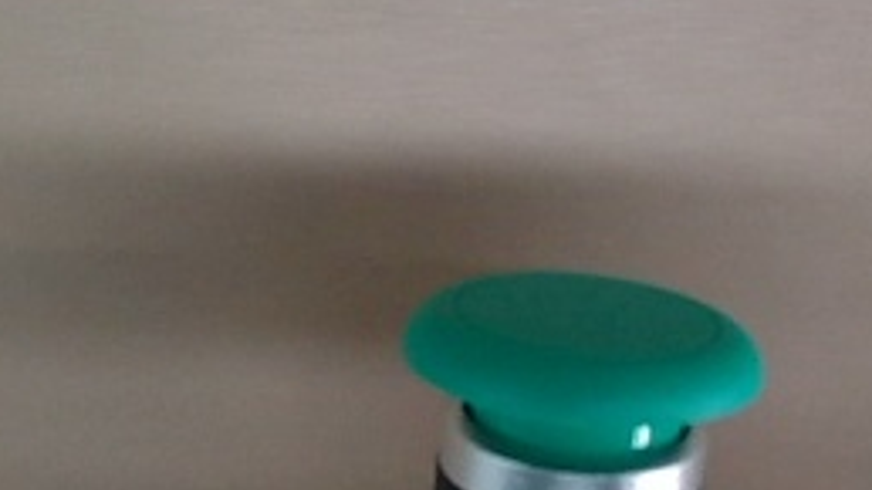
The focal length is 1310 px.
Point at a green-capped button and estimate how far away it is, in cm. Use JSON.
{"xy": [583, 370], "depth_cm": 13.4}
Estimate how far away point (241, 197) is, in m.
0.21
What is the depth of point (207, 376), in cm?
21.3
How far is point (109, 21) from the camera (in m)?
0.21
